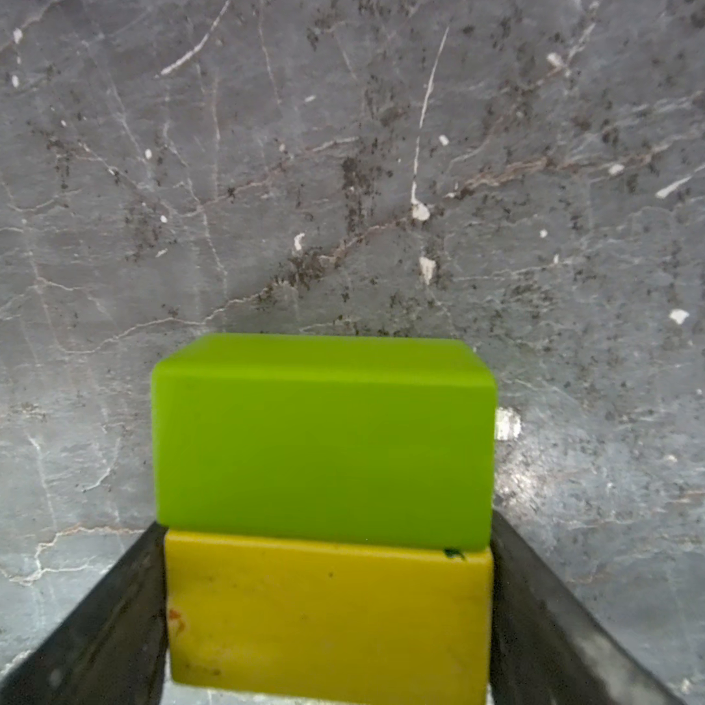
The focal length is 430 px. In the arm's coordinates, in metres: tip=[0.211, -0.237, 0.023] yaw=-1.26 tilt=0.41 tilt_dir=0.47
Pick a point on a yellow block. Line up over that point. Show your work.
Yellow block: at (294, 616)
Where the gripper would land: (325, 544)
Error right in the picture ≈ -0.004 m
Error up in the picture ≈ 0.000 m
Picture right, in the arm's axes = (cos(yaw), sin(yaw)) = (cos(-1.26), sin(-1.26)) = (0.306, -0.952)
Picture up, in the arm's axes = (-sin(yaw), cos(yaw)) = (0.952, 0.306)
Move = error right × picture right + error up × picture up = -0.004 × (0.306, -0.952) + 0.000 × (0.952, 0.306) = (-0.001, 0.004) m
Target = tip + move = (0.211, -0.237) + (-0.001, 0.004) = (0.210, -0.233) m
Distance to move = √((-0.001)² + 0.004²) = 0.004 m
Lined up before the move (within 0.02 m)? 0.004 < 0.02, so yes
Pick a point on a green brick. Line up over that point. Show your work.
Green brick: at (320, 438)
Where the gripper would land: (325, 544)
Error right in the picture ≈ 0.000 m
Error up in the picture ≈ 0.030 m
Picture right, in the arm's axes = (cos(yaw), sin(yaw)) = (cos(-1.26), sin(-1.26)) = (0.306, -0.952)
Picture up, in the arm's axes = (-sin(yaw), cos(yaw)) = (0.952, 0.306)
Move = error right × picture right + error up × picture up = 0.000 × (0.306, -0.952) + 0.030 × (0.952, 0.306) = (0.029, 0.009) m
Target = tip + move = (0.211, -0.237) + (0.029, 0.009) = (0.240, -0.228) m
Distance to move = √(0.029² + 0.009²) = 0.030 m
Lined up before the move (within 0.02 m)? 0.030 ≥ 0.02, so no
